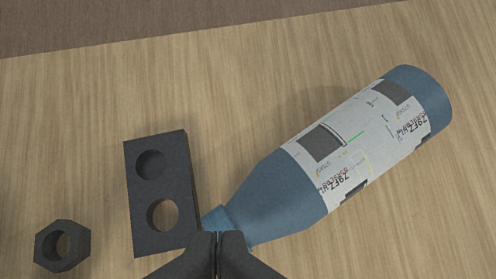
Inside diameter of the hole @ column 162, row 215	0.019 metres
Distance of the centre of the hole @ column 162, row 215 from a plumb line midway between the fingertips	0.042 metres
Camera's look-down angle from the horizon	74 degrees
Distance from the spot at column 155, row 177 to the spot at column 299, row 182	0.094 metres
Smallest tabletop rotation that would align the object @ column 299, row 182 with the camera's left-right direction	35 degrees
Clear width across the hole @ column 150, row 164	0.019 metres
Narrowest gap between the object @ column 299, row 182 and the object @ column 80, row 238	0.072 metres
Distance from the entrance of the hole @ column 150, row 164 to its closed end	0.008 metres
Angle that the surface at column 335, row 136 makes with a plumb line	73 degrees
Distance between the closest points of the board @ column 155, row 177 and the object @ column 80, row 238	0.029 metres
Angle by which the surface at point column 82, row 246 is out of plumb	1 degree
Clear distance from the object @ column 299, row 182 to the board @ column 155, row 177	0.006 metres
